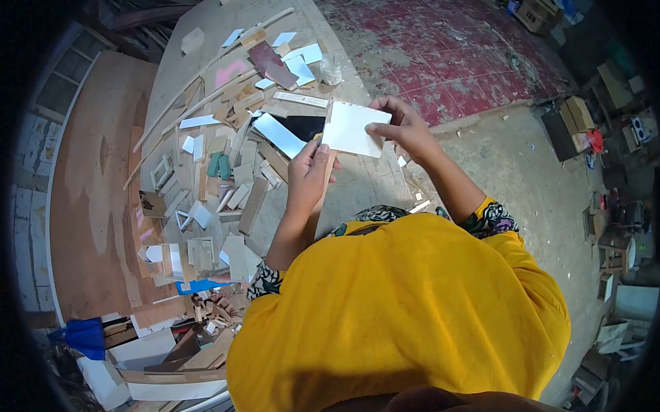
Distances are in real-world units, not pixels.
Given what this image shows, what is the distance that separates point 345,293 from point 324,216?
1.340ft

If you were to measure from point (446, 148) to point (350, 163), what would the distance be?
3.241 ft

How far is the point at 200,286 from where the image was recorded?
1.175 metres

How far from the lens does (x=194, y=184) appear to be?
699mm

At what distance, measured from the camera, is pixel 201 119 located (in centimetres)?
73.2

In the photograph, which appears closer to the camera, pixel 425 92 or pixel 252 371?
pixel 252 371

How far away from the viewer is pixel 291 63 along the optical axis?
0.690 metres

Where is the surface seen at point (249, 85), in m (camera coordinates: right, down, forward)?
(-0.318, -0.470, 0.699)

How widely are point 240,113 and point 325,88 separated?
0.314 metres

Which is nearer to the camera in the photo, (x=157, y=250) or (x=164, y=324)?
(x=157, y=250)

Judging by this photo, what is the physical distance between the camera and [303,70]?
2.227ft

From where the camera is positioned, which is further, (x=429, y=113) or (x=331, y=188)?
(x=429, y=113)

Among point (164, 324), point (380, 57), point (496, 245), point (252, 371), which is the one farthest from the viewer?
point (380, 57)

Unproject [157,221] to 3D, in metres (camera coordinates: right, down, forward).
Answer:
(-0.768, 0.061, 0.725)

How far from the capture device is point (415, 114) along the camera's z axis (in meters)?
0.286

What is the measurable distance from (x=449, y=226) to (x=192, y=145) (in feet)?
2.936

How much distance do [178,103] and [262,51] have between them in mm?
492

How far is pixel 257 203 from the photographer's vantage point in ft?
2.119

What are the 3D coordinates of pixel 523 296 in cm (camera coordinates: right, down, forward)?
(18.9, 8.7, 13.0)

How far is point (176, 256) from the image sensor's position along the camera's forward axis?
711 millimetres

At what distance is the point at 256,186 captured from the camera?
2.118 feet

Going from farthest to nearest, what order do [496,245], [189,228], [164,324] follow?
[164,324] → [189,228] → [496,245]

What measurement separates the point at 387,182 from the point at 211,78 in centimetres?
89.7
